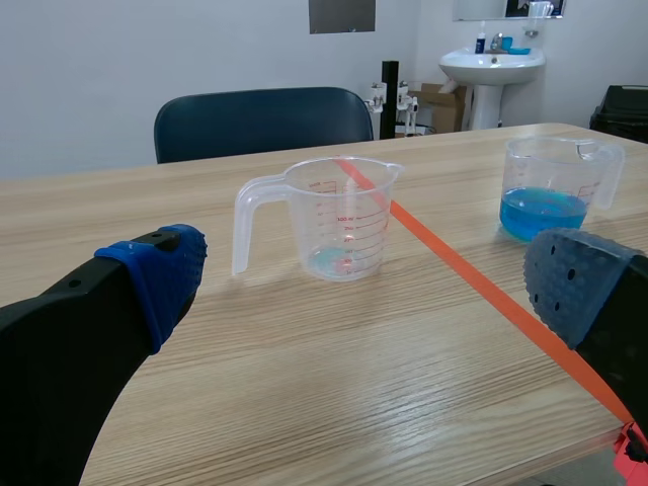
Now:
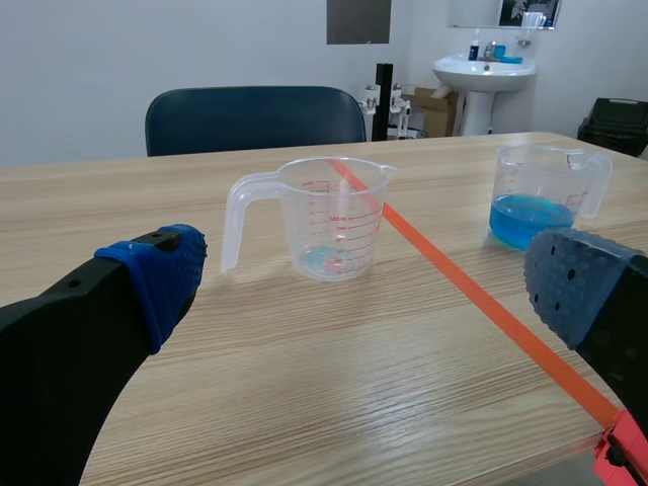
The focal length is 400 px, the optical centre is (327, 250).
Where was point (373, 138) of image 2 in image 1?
[380, 136]
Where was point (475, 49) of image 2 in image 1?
[481, 42]
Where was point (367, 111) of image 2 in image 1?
[373, 110]
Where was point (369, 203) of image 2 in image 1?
[376, 201]
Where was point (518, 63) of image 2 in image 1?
[526, 54]
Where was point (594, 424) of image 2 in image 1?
[613, 419]
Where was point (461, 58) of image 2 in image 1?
[467, 51]
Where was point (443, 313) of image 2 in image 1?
[455, 310]
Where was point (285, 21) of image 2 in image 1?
[289, 24]
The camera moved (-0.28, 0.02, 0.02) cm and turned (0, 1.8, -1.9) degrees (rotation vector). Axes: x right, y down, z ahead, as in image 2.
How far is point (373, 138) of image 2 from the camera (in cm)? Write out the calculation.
In image 1: (380, 136)
Lens distortion: small
Corrected for the turn = (380, 136) rotated by (0, -1.8, 1.9) degrees = (371, 138)
Disparity in x = 371 - 373 = -2 px, too small to triangulate
Depth by eye ≈ 218.9 cm
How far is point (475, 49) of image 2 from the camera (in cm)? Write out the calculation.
In image 1: (481, 42)
Lens distortion: small
Corrected for the turn = (481, 42) rotated by (0, -1.8, 1.9) degrees = (473, 49)
Disparity in x = 473 - 475 = -2 px, too small to triangulate
Depth by eye ≈ 238.4 cm
